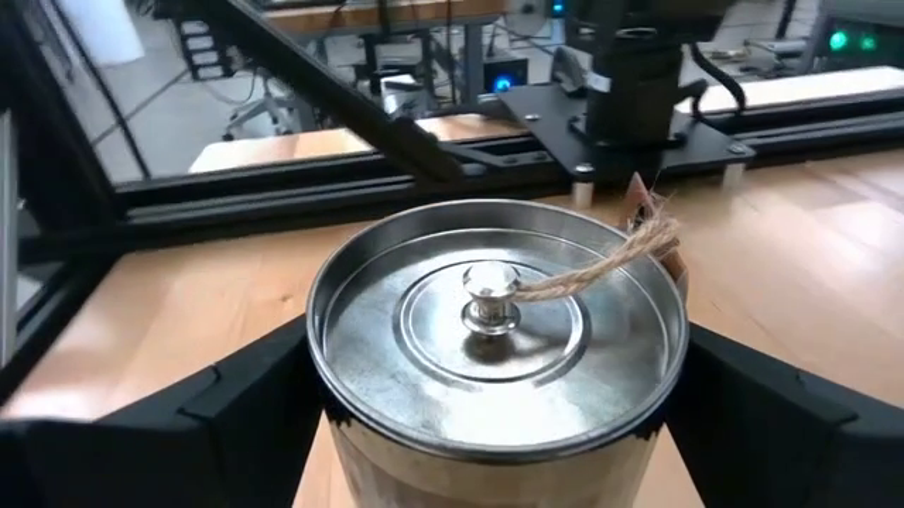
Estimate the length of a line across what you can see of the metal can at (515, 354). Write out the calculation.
True size ~ 6.6 cm
Endpoints: (312, 354), (684, 354)
Size in pixels = 684 - 312 = 372 px
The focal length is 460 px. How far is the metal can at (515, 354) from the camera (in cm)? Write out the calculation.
Distance from the camera = focal length * true size / size in pixels = 460 * 6.6 / 372 = 8.2 cm
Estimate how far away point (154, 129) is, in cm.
301.8
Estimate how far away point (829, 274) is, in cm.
22.8
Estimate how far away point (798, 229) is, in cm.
26.2
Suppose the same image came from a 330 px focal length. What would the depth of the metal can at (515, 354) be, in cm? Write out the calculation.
Distance from the camera = focal length * true size / size in pixels = 330 * 6.6 / 372 = 5.9 cm
